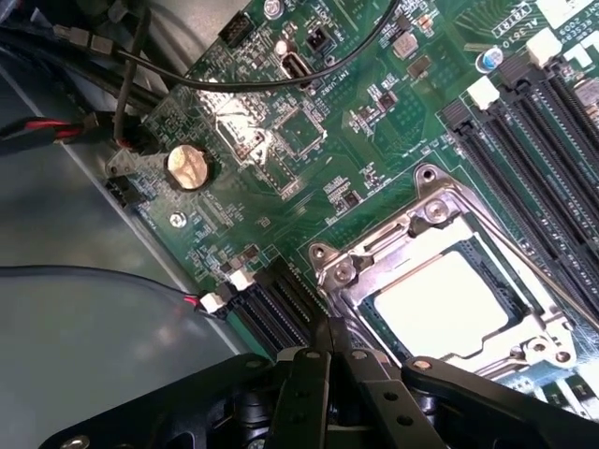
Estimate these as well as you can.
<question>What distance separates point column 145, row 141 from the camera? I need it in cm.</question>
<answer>About 15.8 cm.</answer>
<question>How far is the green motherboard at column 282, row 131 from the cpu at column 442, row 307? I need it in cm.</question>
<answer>About 9.7 cm.</answer>
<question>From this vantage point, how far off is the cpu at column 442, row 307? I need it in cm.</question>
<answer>About 14.8 cm.</answer>
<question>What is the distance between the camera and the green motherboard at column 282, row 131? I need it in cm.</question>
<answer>About 15.3 cm.</answer>
